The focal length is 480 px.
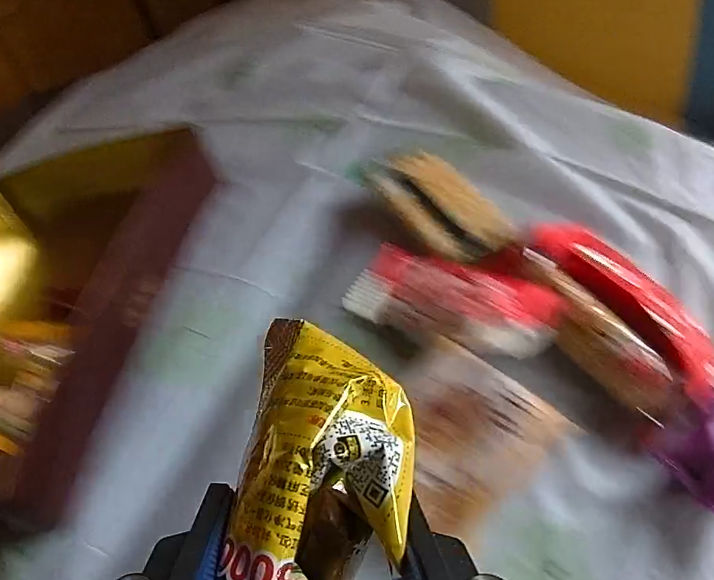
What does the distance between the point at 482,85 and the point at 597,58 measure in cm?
53.2

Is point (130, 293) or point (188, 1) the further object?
point (188, 1)

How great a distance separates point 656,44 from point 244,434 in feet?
2.939

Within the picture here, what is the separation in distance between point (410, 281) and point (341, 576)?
15.8 centimetres

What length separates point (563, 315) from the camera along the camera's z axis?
0.206 metres

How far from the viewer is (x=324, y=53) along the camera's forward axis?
461 mm

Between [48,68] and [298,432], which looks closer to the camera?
[298,432]

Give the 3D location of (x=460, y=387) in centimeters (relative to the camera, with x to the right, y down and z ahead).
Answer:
(4.2, 3.8, 18.7)

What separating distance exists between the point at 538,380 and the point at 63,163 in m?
0.402

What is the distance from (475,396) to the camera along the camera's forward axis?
18.3 cm

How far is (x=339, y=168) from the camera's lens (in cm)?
32.6

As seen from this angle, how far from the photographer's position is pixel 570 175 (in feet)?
0.948

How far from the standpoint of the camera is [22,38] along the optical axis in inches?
29.91

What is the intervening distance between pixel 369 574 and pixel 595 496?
4.01 inches

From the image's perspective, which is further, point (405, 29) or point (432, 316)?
point (405, 29)

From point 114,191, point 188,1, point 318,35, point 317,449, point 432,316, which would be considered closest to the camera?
point 317,449

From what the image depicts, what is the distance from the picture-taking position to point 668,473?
173 millimetres

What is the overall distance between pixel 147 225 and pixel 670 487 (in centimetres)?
30.1

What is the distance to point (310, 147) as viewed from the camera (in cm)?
34.9

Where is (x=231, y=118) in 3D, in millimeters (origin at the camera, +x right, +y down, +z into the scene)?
(-110, -161, 408)

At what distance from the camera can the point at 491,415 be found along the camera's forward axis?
17.8 cm

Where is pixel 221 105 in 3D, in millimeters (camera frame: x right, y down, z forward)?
(-127, -185, 434)

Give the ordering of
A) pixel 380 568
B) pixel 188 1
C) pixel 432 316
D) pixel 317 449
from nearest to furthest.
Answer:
pixel 317 449
pixel 380 568
pixel 432 316
pixel 188 1
